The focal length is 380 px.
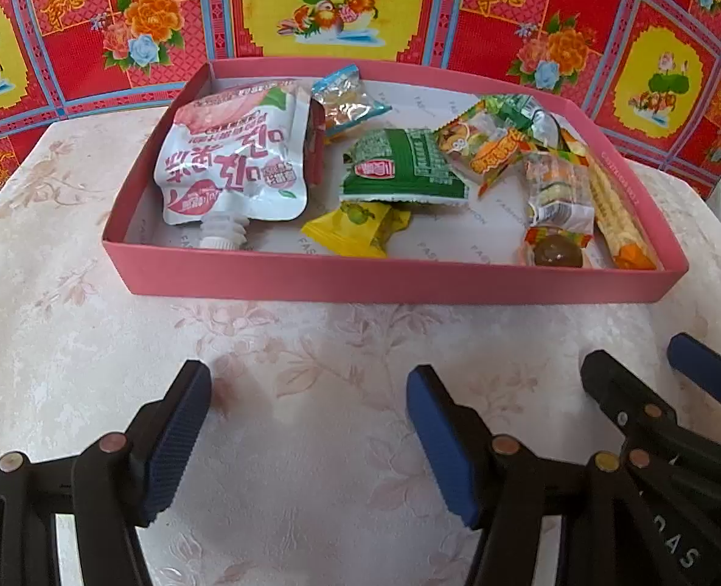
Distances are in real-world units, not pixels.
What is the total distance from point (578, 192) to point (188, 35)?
0.822 ft

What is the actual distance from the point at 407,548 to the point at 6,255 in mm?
225

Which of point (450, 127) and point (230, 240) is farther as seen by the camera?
point (450, 127)

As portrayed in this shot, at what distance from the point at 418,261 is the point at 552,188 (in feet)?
0.313

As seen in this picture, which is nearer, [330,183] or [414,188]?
[414,188]

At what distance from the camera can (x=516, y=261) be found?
0.169 metres

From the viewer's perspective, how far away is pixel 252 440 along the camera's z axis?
4.34 inches

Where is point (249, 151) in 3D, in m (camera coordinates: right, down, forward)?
(-0.042, -0.055, 0.133)

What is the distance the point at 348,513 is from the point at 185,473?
5.3 centimetres

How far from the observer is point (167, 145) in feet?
0.468

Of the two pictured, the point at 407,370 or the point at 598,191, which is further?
the point at 598,191

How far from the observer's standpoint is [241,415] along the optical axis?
11.4 centimetres

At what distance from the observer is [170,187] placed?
0.469ft

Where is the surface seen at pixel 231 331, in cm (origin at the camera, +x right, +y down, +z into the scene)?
(-4.7, 1.5, 13.1)

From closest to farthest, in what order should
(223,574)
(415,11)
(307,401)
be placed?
(223,574) < (307,401) < (415,11)

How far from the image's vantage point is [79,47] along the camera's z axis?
6.41 inches

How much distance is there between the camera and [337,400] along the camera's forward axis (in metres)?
0.123

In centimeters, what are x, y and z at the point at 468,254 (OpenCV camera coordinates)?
(5.0, -1.7, 16.7)

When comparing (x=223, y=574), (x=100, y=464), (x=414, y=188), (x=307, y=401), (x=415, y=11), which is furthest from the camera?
(x=415, y=11)

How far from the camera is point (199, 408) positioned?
0.100m

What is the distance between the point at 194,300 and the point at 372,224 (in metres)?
0.075

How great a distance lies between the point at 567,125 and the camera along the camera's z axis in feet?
0.790

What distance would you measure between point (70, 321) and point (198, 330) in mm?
60
